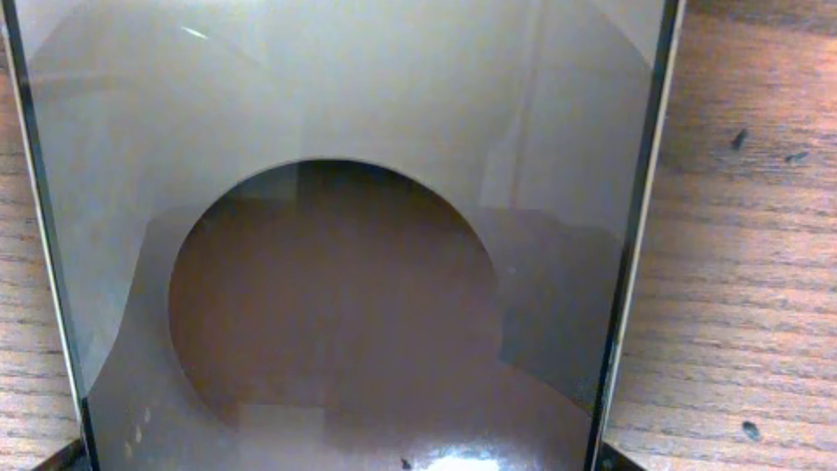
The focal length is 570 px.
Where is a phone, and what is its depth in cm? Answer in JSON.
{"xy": [342, 138], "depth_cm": 7.5}
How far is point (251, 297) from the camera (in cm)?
8.2
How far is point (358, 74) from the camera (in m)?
0.072
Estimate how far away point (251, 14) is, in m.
0.070
